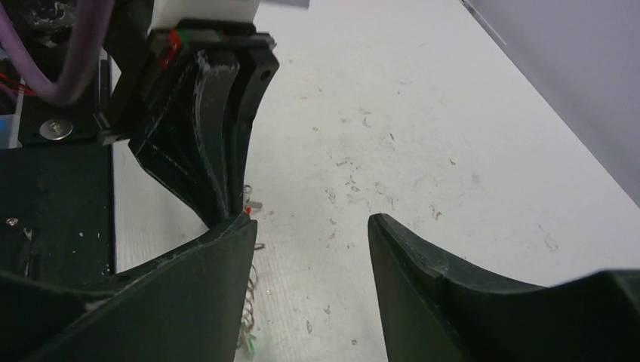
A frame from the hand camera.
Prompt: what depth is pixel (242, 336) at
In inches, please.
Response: About 11.3 in from the camera.

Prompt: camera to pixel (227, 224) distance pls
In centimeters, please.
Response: 12.5 cm.

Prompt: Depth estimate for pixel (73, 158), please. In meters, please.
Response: It's roughly 0.341 m from the lens.

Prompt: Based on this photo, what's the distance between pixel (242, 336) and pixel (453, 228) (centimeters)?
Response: About 27.0 cm apart.

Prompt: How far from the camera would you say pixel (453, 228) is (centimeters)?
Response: Its depth is about 40.0 cm.

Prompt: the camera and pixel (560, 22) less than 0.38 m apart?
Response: no

